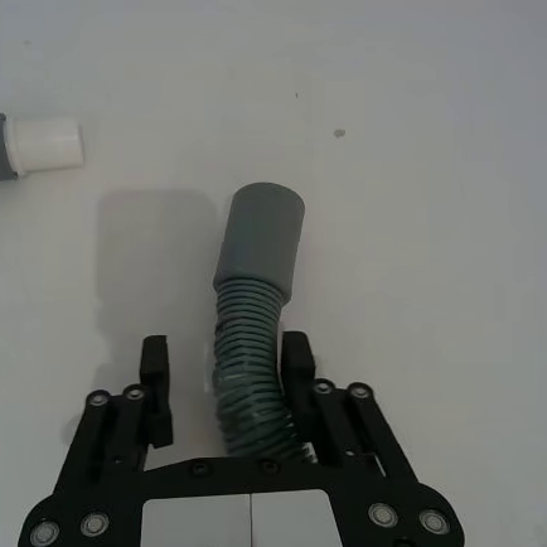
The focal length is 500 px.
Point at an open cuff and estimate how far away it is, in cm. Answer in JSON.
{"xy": [264, 232], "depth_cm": 14.6}
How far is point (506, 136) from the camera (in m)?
0.197
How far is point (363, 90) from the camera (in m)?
0.203
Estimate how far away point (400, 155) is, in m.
0.192
